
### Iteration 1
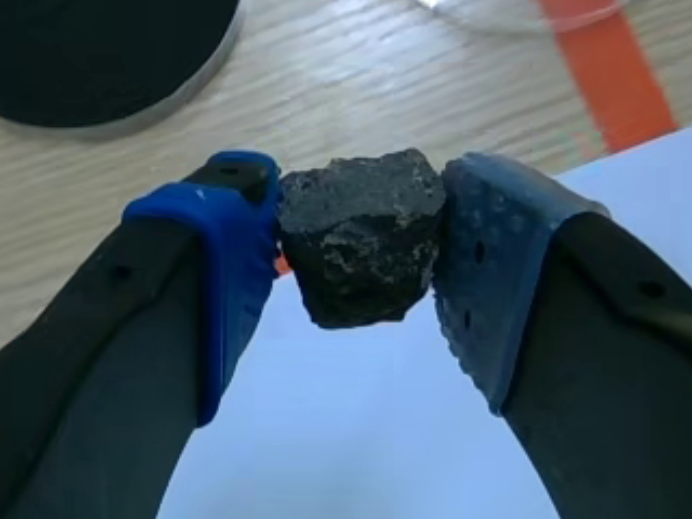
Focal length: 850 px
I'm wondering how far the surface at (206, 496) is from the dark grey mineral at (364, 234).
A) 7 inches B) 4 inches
B) 4 inches

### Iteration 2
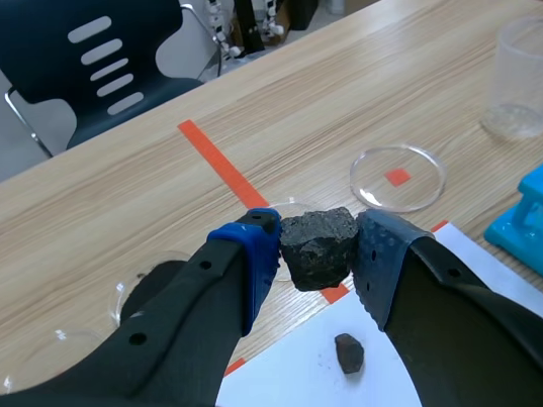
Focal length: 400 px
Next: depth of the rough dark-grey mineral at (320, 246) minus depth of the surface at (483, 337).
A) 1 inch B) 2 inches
B) 2 inches
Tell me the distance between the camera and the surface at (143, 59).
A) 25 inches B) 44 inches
B) 44 inches
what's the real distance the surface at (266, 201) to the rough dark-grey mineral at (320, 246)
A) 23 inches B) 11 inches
B) 11 inches
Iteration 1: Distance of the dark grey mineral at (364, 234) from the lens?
5 inches
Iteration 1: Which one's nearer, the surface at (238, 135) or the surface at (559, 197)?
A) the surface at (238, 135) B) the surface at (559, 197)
B) the surface at (559, 197)
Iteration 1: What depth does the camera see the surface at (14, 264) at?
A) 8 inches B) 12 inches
A) 8 inches
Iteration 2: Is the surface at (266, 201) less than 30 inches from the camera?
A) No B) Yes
B) Yes
